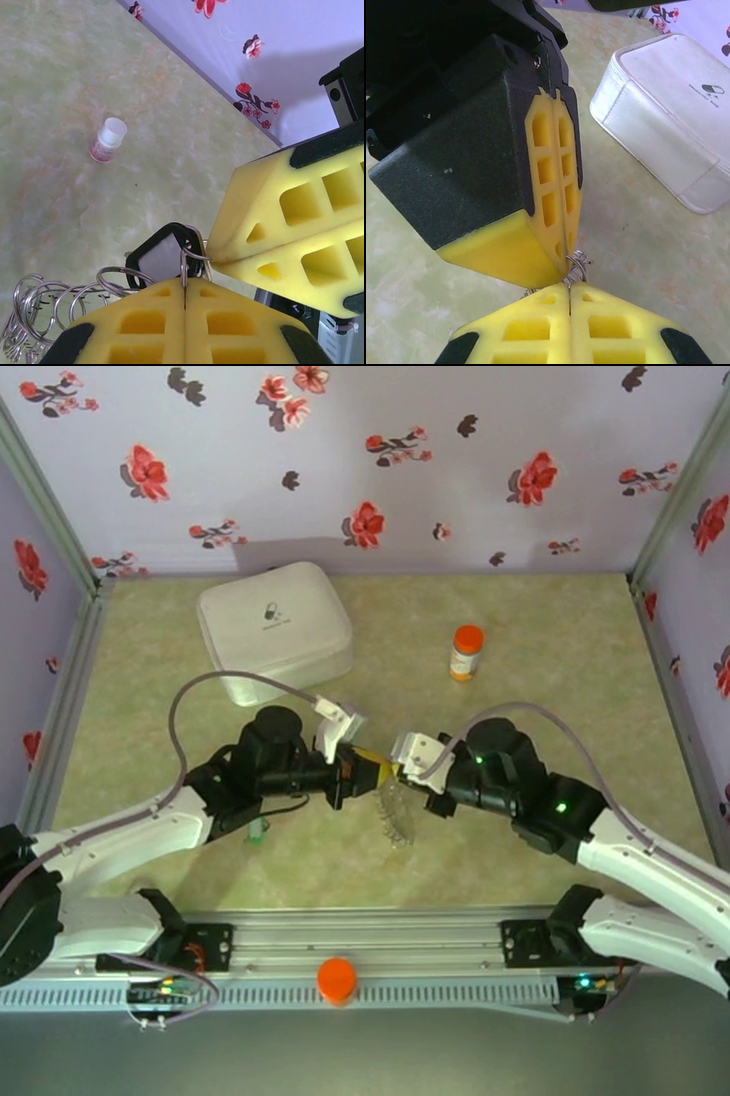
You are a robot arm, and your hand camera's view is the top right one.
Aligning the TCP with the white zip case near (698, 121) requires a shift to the right.
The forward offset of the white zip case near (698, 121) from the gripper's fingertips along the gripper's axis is 31.0 centimetres.
